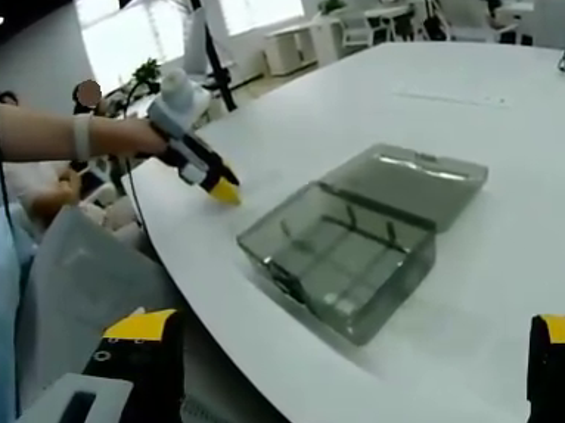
Tell me whether point <555, 264> is closer to the camera than the box at pixel <342, 252>.
=> yes
So how far away from us is point <462, 283> in this picture, in mm? Number only.
=> 234
What is the distance between the camera and point <539, 171>, in mm? Number only.
=> 289
